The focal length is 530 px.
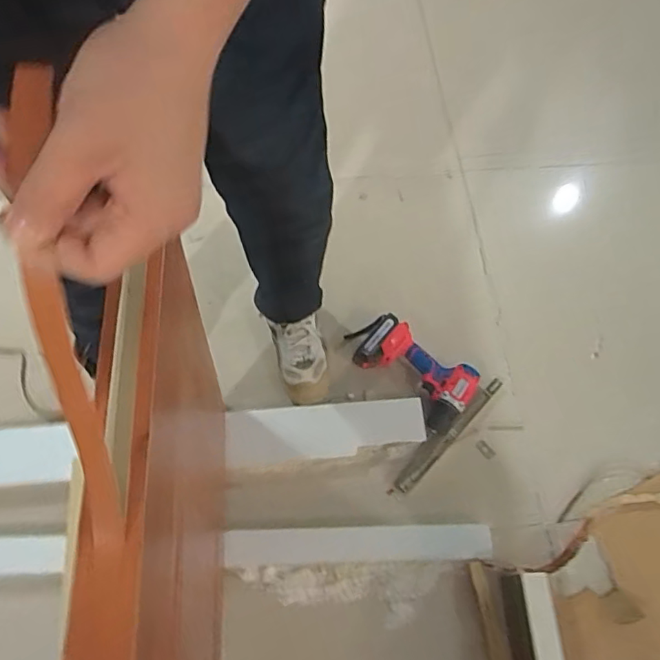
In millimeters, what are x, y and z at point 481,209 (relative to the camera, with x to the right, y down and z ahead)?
(365, -290, 1287)

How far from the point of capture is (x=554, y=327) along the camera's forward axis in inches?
46.69

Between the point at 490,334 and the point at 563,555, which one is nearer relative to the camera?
the point at 563,555

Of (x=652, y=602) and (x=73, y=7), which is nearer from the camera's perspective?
(x=73, y=7)

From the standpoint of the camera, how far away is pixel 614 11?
1.651 meters

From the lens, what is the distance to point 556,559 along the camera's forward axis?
997 millimetres

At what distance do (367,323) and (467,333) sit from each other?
0.712 feet

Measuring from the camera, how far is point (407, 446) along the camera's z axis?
105.1cm

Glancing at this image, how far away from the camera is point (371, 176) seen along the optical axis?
1315mm

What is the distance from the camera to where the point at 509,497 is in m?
1.035

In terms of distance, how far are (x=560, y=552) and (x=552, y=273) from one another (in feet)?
1.962

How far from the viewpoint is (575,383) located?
1152mm

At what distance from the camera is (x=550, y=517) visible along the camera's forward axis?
1.031 metres

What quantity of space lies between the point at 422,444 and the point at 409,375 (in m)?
0.148

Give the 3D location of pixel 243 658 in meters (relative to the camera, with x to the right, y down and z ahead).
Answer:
(-0.151, 0.575, 0.931)

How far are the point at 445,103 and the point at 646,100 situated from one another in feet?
2.806

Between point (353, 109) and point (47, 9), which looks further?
point (353, 109)

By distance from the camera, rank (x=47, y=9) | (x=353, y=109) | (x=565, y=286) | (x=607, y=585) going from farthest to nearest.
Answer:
(x=353, y=109) > (x=565, y=286) > (x=607, y=585) > (x=47, y=9)

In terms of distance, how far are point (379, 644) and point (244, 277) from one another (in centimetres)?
75.7

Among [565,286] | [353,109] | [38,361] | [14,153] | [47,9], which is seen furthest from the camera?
[353,109]

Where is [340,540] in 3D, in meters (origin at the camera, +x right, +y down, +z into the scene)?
(0.020, 0.394, 0.998)

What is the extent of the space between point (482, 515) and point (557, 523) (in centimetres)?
14.9

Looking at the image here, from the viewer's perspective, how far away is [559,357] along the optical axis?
1.156m
